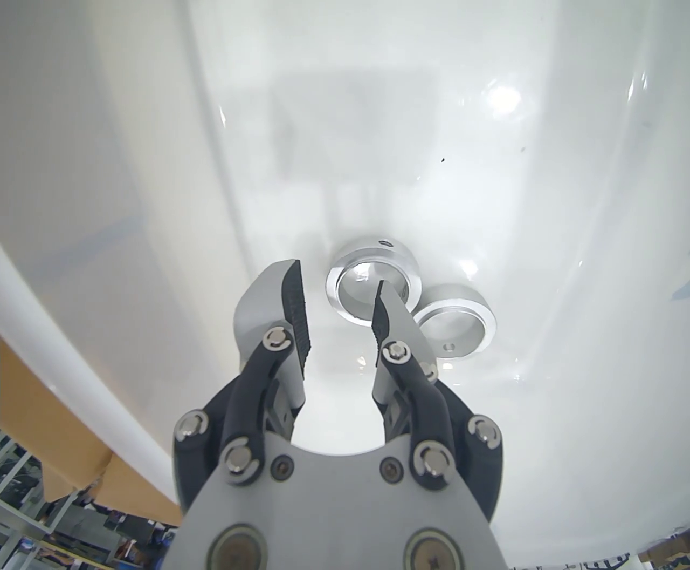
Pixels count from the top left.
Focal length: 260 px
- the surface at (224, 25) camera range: 0.09 m.
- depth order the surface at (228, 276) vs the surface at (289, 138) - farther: The surface at (228, 276).
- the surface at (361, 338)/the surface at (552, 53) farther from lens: The surface at (361, 338).
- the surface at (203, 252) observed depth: 0.15 m.
